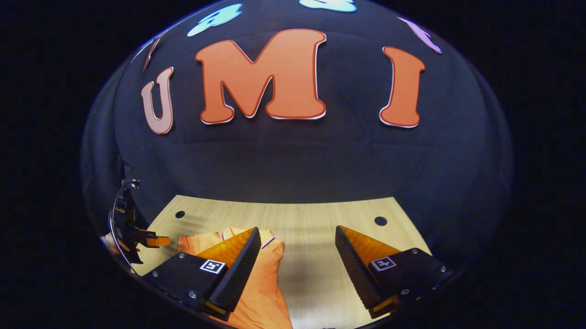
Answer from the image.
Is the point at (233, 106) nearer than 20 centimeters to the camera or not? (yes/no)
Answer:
no
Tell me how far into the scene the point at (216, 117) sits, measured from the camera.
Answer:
about 36.8 centimeters
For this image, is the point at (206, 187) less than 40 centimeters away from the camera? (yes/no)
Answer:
no
